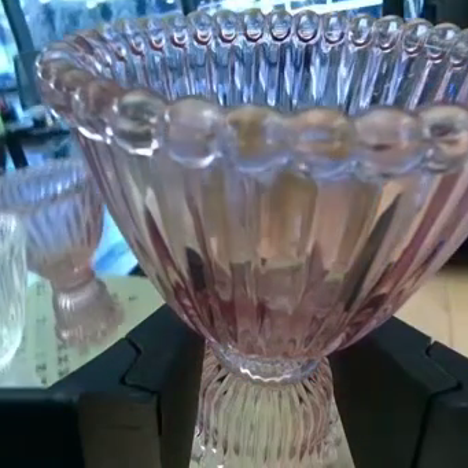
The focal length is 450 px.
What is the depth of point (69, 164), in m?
0.231
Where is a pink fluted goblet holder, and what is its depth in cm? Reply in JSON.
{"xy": [47, 192], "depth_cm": 21.1}
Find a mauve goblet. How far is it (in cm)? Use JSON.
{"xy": [309, 140], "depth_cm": 4.9}
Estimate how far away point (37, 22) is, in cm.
343.3
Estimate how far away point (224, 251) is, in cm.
6.1
